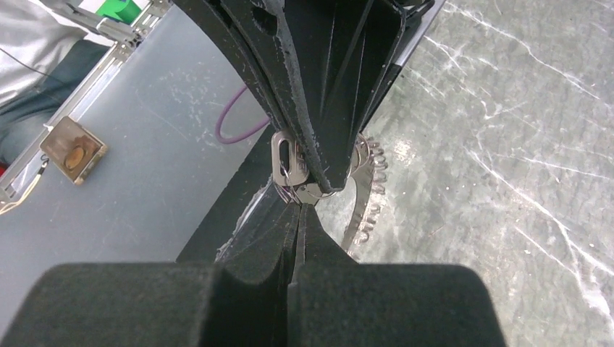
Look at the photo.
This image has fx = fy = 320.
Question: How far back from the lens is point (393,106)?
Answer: 389 mm

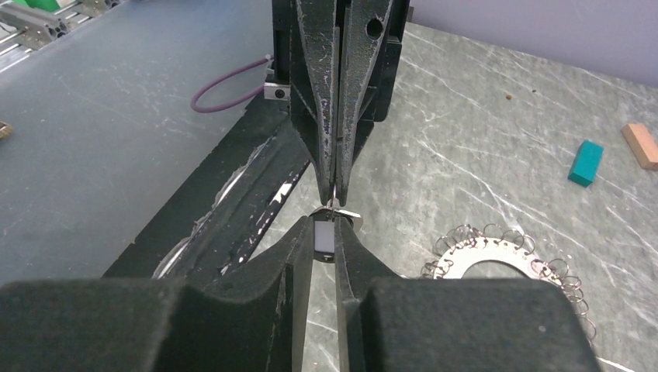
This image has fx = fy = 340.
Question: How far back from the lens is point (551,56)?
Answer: 639 mm

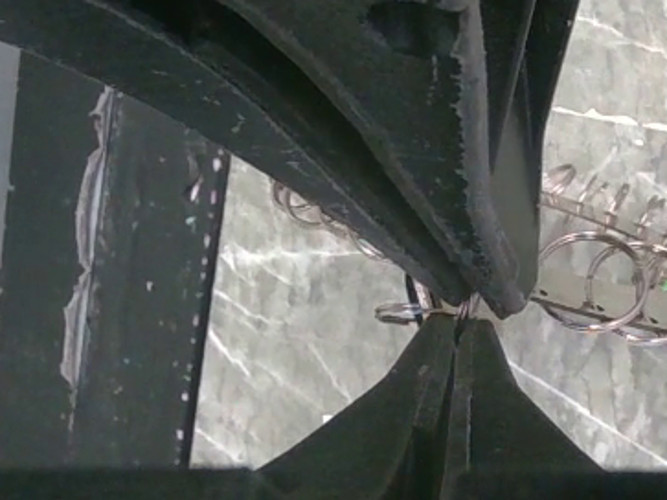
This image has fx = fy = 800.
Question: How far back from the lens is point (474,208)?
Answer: 101 mm

